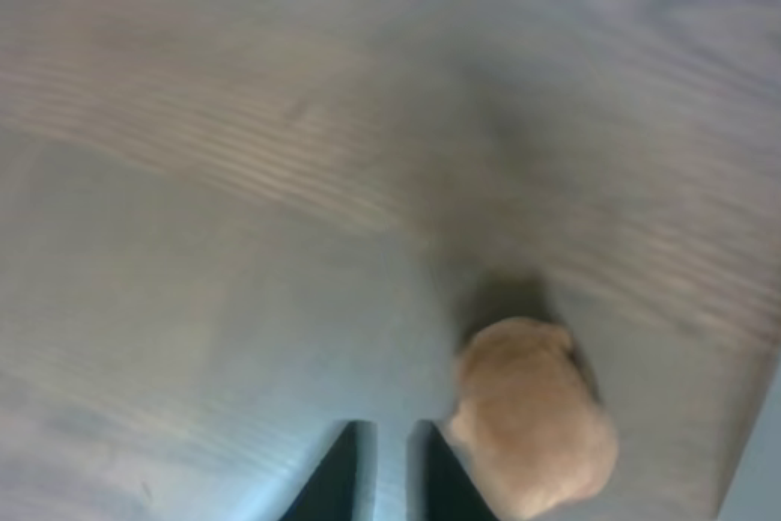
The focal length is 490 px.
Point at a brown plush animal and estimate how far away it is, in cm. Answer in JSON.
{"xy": [533, 428], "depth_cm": 24.9}
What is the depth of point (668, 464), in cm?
32.3
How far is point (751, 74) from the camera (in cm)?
37.7
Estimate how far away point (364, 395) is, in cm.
33.7
